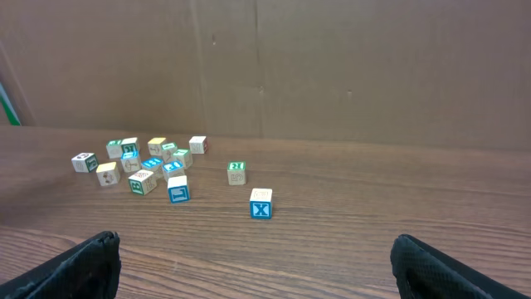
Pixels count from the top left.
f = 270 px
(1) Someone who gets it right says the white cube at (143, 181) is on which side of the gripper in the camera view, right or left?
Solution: left
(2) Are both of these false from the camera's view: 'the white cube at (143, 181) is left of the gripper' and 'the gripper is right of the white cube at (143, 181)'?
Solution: no
